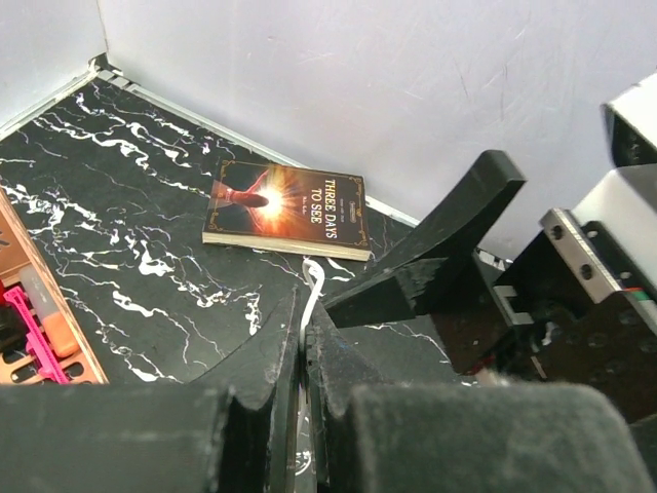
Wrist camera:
Query: how much further back is pixel x=32, y=349 compared to pixel x=391, y=285
1) 20.0 centimetres
2) 37.3 centimetres
Result: 1
Query: how much further back is pixel x=230, y=81 compared to pixel x=51, y=317
1) 21.1 centimetres
2) 33.8 centimetres
Result: 1
Query: how much further back is pixel x=181, y=125 compared to pixel x=77, y=272
1) 16.7 centimetres
2) 63.1 centimetres
3) 32.5 centimetres
4) 8.6 centimetres
Result: 1
Query: Based on this photo, what's the distance between pixel x=32, y=349 and pixel x=230, y=81?
1) 28.2 centimetres
2) 18.3 centimetres
3) 43.3 centimetres
Result: 3
Query: Now find how far pixel x=358, y=162 is from pixel x=77, y=272.
1) 39.4 centimetres
2) 20.6 centimetres
Result: 1
Query: How far away from the viewer does pixel x=358, y=162 sit?
1) 95.7 centimetres
2) 64.7 centimetres
Result: 2
